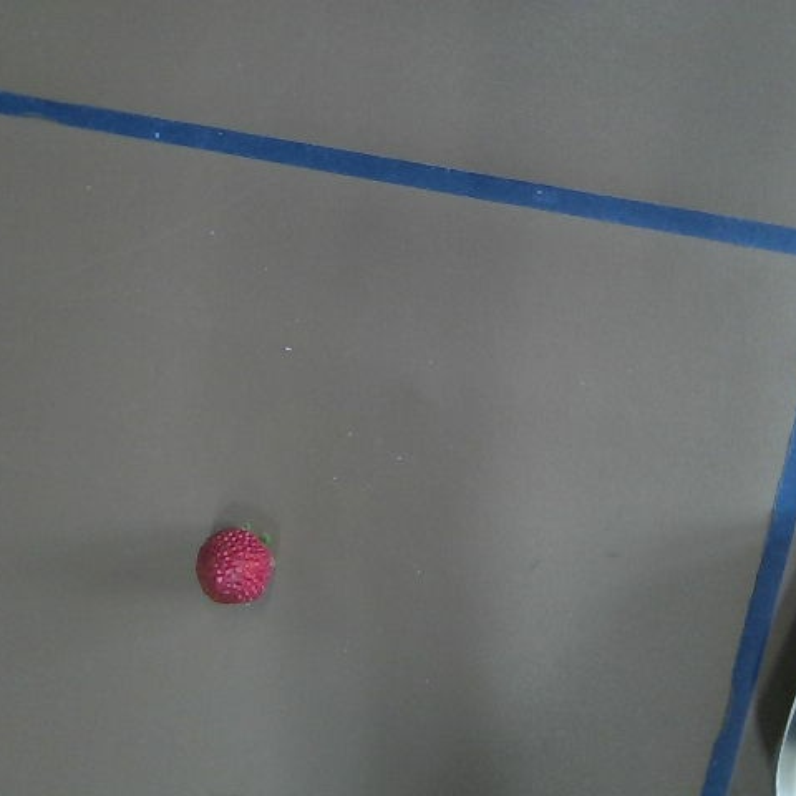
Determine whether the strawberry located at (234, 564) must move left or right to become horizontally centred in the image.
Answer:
right
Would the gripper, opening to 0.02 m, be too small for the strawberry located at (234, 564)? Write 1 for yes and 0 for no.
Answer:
1
